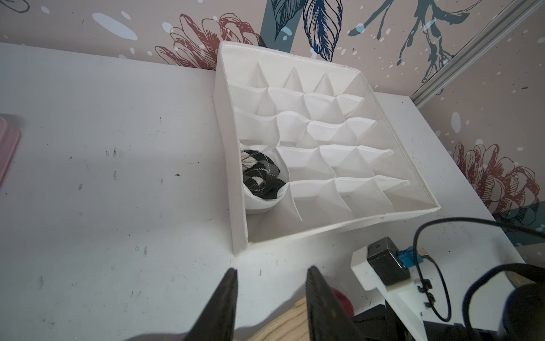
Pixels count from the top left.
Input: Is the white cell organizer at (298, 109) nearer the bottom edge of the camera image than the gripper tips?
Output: No
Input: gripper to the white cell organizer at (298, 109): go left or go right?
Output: Right
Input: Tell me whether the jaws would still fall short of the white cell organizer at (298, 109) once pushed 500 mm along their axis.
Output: No
